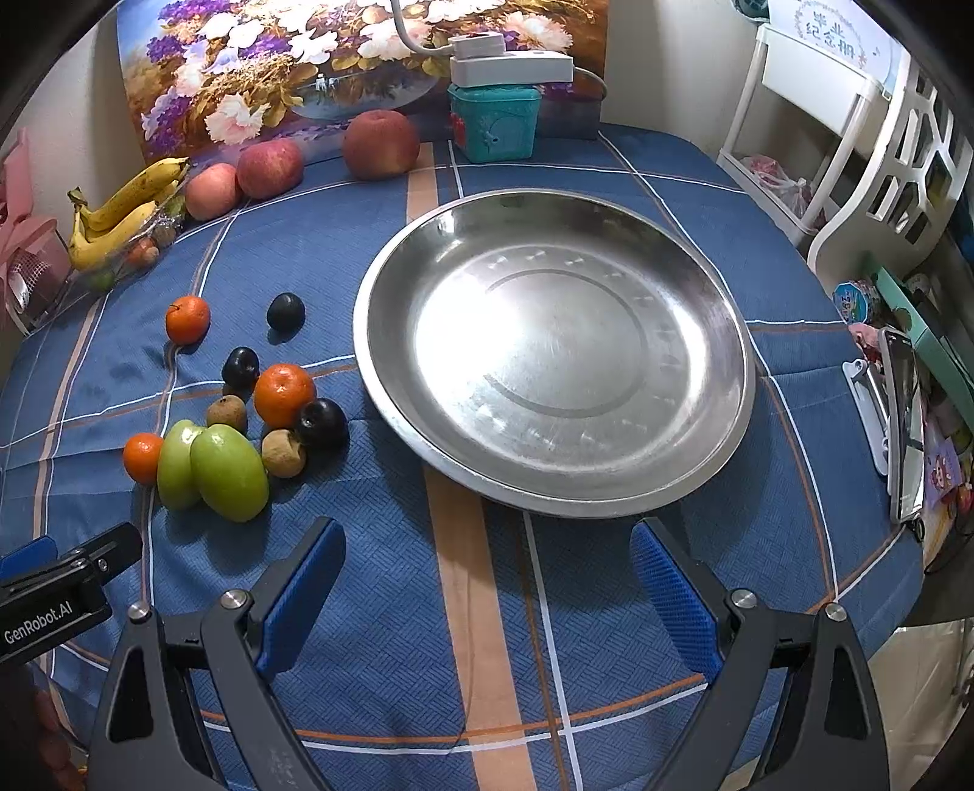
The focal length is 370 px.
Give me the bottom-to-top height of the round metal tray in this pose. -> 0.032 m
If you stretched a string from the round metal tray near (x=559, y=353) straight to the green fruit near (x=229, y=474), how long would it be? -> 0.195 m
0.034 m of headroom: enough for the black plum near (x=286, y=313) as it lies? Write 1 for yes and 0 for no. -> 1
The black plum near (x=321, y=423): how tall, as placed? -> 0.023 m
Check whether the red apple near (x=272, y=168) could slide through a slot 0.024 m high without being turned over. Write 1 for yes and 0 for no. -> 0
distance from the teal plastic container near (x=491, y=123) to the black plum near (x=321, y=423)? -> 0.321 m
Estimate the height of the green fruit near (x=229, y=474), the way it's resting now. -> 0.037 m
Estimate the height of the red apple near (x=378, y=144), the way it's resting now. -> 0.061 m
